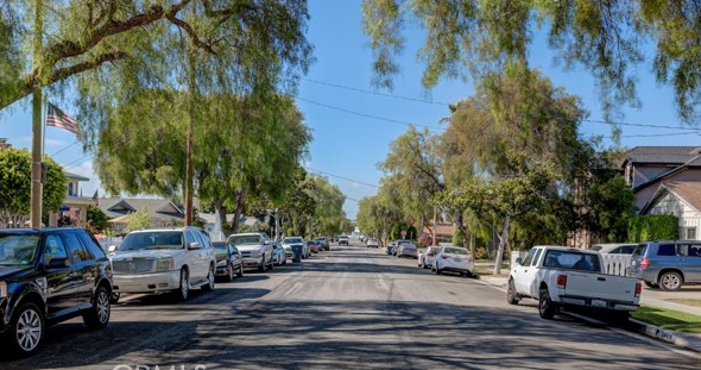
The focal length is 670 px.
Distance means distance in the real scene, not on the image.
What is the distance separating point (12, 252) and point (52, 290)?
0.80 meters

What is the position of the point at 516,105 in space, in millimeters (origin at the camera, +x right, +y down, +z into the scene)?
(3557, -1708, 14387)

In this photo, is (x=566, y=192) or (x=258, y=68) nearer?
(x=258, y=68)

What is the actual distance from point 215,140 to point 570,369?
10900 mm

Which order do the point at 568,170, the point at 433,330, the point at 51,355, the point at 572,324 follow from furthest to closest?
the point at 568,170
the point at 572,324
the point at 433,330
the point at 51,355

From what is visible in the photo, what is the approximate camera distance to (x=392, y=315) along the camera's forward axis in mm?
13403

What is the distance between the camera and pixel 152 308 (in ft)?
47.4

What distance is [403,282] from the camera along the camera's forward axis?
2381cm

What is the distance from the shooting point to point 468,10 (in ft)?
37.4

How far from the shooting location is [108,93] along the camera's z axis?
1453 centimetres

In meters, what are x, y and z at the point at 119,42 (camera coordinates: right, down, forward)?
(-4.99, -3.08, 14.42)

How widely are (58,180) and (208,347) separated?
2963cm

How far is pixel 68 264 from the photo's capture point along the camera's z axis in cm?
1025

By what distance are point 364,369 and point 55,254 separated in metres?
5.23

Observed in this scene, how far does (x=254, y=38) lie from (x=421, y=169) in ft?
121

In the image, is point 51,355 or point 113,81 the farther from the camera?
point 113,81

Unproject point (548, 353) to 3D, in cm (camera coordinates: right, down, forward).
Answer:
(284, 242, 960)

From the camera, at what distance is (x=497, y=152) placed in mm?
35700

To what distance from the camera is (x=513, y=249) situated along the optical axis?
46009 mm

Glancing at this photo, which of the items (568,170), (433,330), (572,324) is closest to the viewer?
(433,330)

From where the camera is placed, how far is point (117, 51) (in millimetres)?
14087

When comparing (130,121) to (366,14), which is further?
(130,121)

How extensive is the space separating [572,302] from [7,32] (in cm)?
1172
